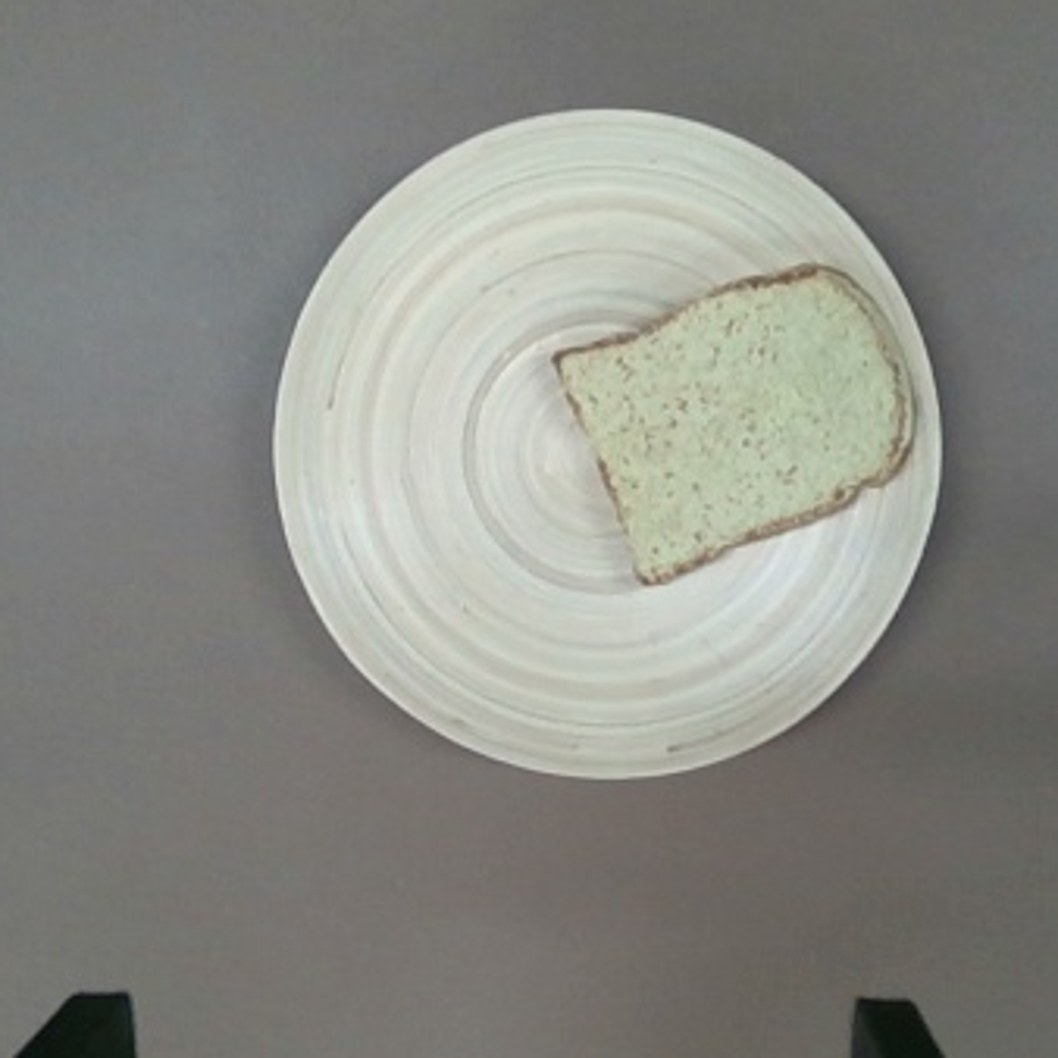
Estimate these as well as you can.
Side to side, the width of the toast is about 14.3 centimetres.
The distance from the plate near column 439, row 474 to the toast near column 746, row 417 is 14.8 centimetres.
